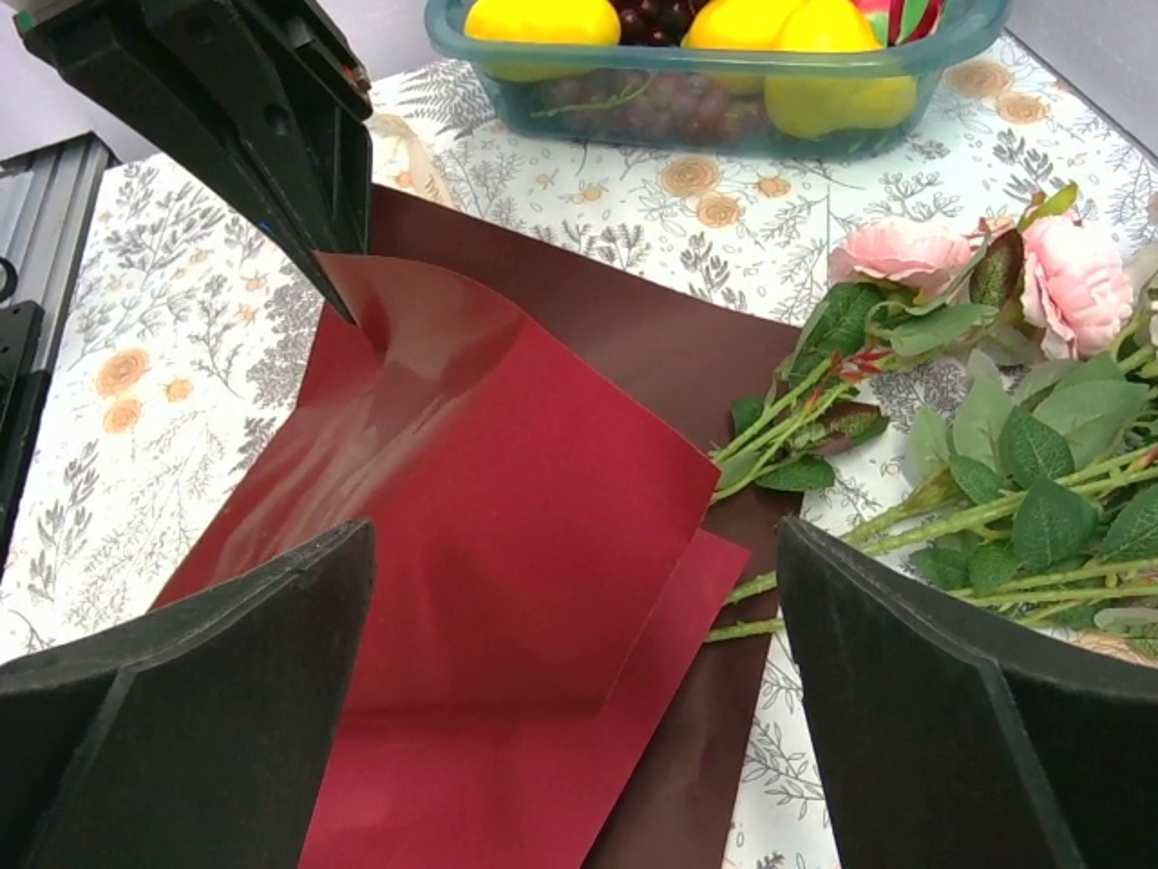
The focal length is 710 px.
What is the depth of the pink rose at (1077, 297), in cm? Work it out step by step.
Actual size ≈ 5.8 cm
Opposite edges: (1077, 225), (1077, 357)
Apparent size = 357 - 225 = 132 px
Depth = focal length * actual size / apparent size = 710 * 5.8 / 132 = 31.2 cm
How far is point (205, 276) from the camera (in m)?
0.515
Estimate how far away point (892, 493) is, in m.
0.330
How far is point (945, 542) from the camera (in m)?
0.297
